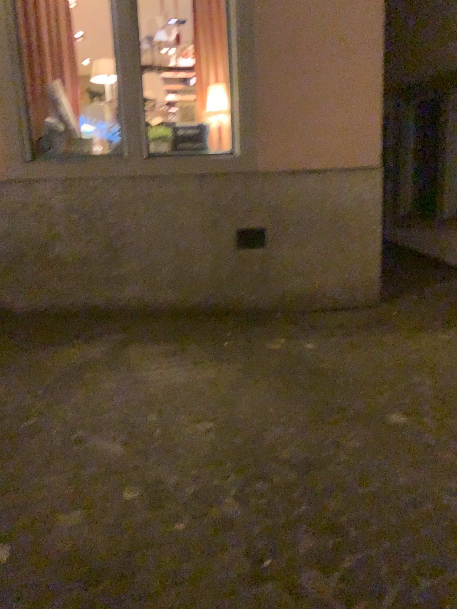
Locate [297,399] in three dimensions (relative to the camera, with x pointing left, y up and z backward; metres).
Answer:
(-0.44, -0.64, -3.16)

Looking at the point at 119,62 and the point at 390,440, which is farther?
the point at 119,62

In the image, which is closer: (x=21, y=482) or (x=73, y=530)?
(x=73, y=530)

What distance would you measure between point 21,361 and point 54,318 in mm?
1063

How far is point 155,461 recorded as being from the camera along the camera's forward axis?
2480mm

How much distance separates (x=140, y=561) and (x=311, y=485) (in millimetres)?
860

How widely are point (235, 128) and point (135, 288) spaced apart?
5.95 ft

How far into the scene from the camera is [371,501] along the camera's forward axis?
2205mm

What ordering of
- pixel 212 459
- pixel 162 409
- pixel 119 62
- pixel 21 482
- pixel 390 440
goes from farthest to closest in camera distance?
pixel 119 62 → pixel 162 409 → pixel 390 440 → pixel 212 459 → pixel 21 482

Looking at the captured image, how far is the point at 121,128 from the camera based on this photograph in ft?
15.4

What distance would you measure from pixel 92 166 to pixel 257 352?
2.29 m

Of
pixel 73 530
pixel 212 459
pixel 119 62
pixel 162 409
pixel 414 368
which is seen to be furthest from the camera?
pixel 119 62

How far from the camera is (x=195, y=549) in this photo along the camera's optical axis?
1900 mm

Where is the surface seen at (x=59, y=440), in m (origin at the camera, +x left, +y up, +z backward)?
(0.88, -0.74, -2.64)

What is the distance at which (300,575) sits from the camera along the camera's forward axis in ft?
5.88

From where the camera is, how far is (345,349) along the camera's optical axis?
412cm

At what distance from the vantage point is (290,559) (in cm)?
187

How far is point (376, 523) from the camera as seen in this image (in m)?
2.07

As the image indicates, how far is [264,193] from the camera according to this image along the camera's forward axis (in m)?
4.97

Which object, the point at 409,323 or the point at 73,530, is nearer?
the point at 73,530

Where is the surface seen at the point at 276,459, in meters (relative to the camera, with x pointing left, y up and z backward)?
(-0.24, -0.80, -2.52)

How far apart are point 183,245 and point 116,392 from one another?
2022 millimetres

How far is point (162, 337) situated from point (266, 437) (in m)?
1.85
